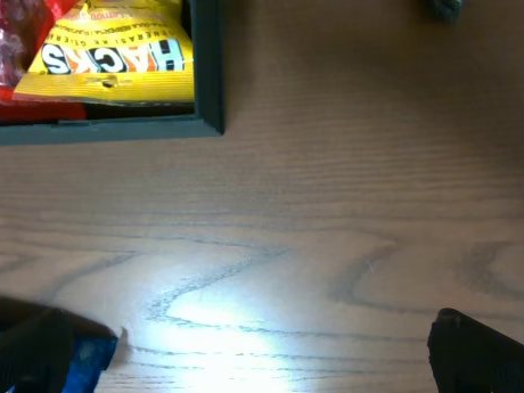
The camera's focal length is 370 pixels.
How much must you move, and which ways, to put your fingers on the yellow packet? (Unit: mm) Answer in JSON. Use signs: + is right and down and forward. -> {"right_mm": -82, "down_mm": -59, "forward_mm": 163}
